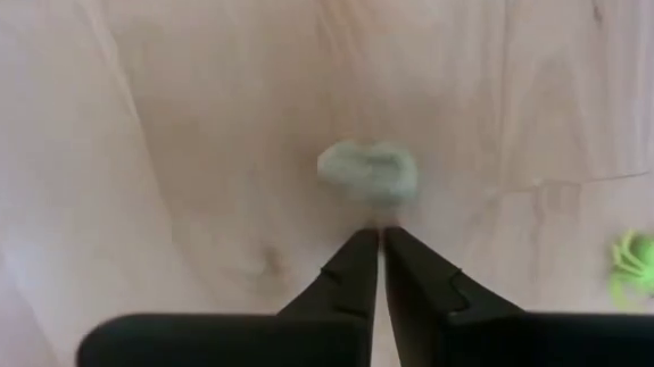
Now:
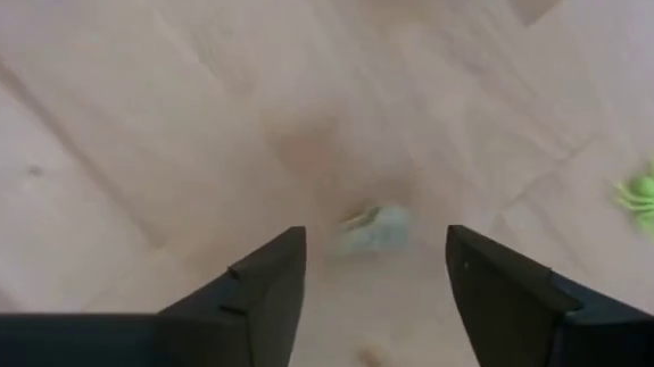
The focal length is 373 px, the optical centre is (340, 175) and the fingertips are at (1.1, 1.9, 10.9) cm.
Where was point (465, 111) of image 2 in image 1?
[549, 60]
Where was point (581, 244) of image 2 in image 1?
[548, 270]
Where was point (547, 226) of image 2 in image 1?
[534, 235]
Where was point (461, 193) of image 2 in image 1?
[478, 154]
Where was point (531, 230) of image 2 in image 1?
[517, 229]
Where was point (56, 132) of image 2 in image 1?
out of view
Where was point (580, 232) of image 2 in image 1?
[557, 257]
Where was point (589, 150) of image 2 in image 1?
[628, 183]
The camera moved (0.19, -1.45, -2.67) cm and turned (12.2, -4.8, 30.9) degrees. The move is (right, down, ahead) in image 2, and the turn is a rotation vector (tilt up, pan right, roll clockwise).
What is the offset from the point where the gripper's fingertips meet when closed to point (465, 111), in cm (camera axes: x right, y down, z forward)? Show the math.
Match in image 1: (549, 60)
Lens distortion: small
Without the rotation = (549, 60) rotated by (-12.2, 4.8, -30.9) degrees = (506, 41)
Parallax in y = 41 - 111 = -70 px
Pixels from centre = 41 - 175 = -134 px
Depth = (focal length × move down - pixels from centre × move ahead) / parallax = (373 × (-1.45) - (-134) × (-2.67)) / (-70) = (-540.85 - 357.78) / (-70) = -898.63 / (-70) = 12.8 cm
Right of the camera = (x - centre x) × depth / focal length = (465 - 340) × 12.8 / 373 = 4.3 cm
Down from the camera = (y - centre y) × depth / focal length = (111 - 175) × 12.8 / 373 = -2.2 cm
Offset = (right, down, depth) - fingertips = (4.3, -2.2, 12.8) - (1.1, 1.9, 10.9) = (3.2, -4.1, 1.9) cm
Would closing now pinch that exact spot? no
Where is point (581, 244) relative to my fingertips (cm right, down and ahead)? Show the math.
Match in image 1: (548, 270)
Lens distortion: small
Without the rotation = (548, 270) rotated by (-12.2, 4.8, -30.9) degrees = (645, 218)
Parallax in x = 645 - 581 = 64 px
Pixels from centre = 645 - 340 = 305 px
Depth = (focal length × move right - pixels from centre × move ahead) / parallax = (373 × 0.19 - 305 × (-2.67)) / 64 = (70.87 - (-814.35)) / 64 = 885.22 / 64 = 13.8 cm
Right of the camera ≈ 9.1 cm
Down from the camera ≈ 2.6 cm
Offset = (right, down, depth) - fingertips = (9.1, 2.6, 13.8) - (1.1, 1.9, 10.9) = (8.0, 0.7, 2.9) cm
Would closing now pinch that exact spot? no
